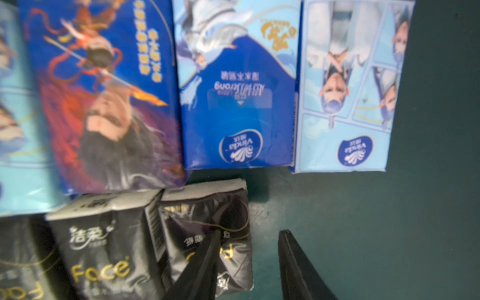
Q1. lateral offset of the black pack located at column 204, row 207 from the gripper fingers in cm? Digits only. Use signs: + is right.
A1. -2.0

Q2. The black pack located at column 204, row 207: does the gripper go up or down in its camera picture to point straight at it?
A2. up

Q3. What move in the plane normal to the approach direction makes the tool tip face the box located at column 237, row 39 head-on in cm? Digits only. Count right and up as positive.
A3. (-0.3, +9.4)

Q4. How far should I advance the hand so its fingertips are level with the box located at column 237, row 39 in cm? Digits only.
A4. 1.7

